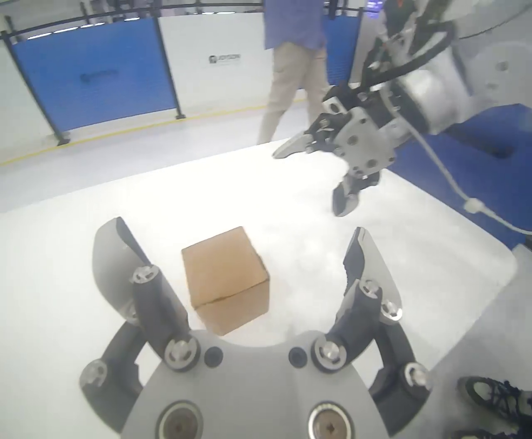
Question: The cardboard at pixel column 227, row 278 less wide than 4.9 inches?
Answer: Yes

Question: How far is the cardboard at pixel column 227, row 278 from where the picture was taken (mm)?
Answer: 202 millimeters

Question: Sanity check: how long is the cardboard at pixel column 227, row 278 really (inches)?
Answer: 4.5 inches

